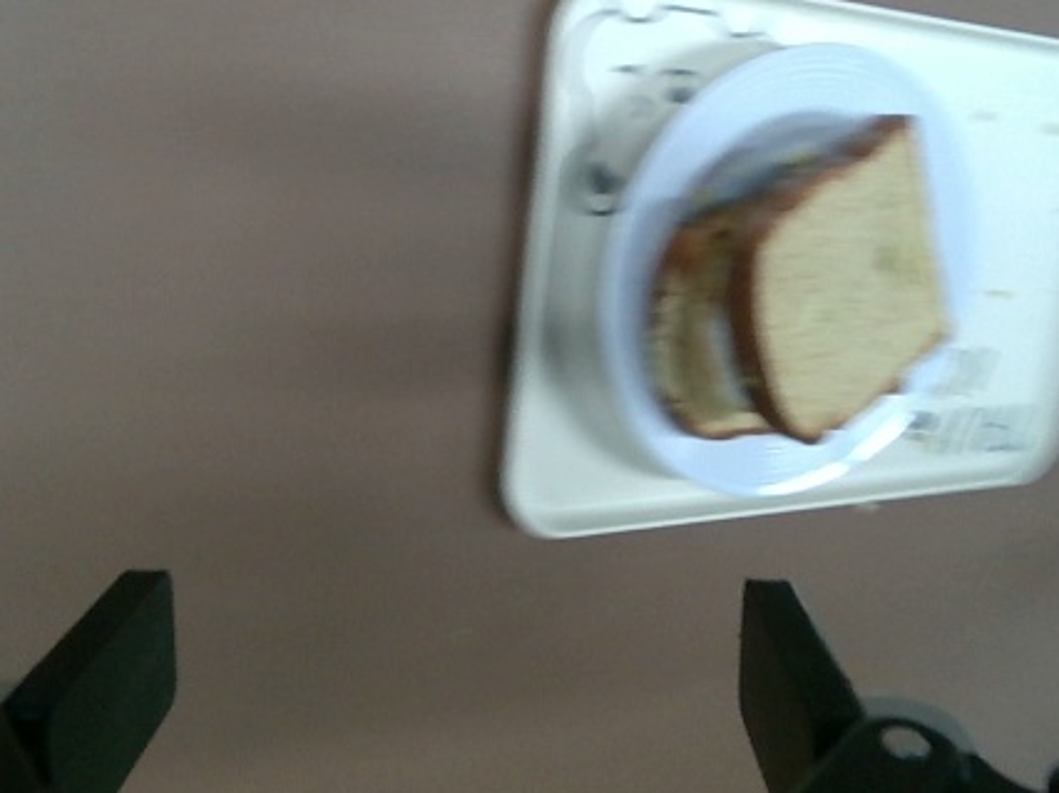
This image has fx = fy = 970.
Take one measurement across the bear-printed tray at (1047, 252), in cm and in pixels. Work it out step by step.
Actual span ≈ 27.3 cm
Edge pixels: (766, 513), (856, 6)
Apparent span = √((856 - 766)² + (513 - 6)²) = 515 px
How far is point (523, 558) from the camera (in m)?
0.47
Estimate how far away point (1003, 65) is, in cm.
53.1
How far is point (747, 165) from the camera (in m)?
0.45
